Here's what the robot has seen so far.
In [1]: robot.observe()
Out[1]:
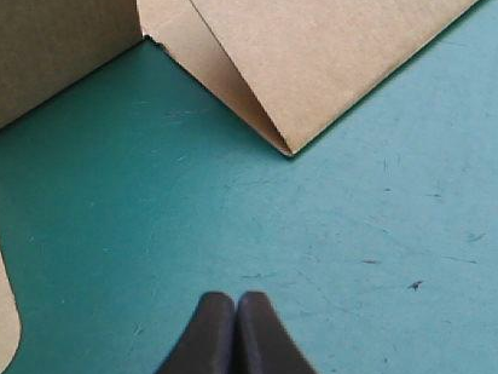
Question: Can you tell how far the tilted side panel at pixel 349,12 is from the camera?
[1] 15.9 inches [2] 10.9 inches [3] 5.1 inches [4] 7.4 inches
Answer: [2]

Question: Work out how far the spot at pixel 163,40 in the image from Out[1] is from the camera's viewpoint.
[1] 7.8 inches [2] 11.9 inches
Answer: [2]

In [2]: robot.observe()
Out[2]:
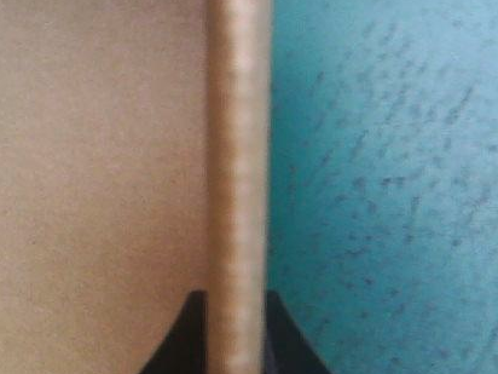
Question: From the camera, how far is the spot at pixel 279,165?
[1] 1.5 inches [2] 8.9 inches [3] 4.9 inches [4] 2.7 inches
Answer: [2]

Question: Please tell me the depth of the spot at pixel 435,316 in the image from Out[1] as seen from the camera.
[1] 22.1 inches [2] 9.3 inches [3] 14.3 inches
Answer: [2]

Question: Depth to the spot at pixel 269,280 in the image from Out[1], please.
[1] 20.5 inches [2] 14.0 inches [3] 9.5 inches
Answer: [3]

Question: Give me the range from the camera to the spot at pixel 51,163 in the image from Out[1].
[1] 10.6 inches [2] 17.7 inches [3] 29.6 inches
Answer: [1]

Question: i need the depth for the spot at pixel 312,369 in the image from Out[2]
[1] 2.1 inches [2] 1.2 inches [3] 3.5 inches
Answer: [3]

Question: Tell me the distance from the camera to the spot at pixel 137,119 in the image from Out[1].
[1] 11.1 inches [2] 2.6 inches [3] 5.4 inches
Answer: [1]

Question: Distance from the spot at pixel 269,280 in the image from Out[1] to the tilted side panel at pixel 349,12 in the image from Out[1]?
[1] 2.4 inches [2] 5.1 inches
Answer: [2]

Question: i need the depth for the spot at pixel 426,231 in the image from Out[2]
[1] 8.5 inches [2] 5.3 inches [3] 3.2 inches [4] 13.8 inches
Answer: [1]

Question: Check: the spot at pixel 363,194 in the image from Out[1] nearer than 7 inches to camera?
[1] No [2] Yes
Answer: [1]

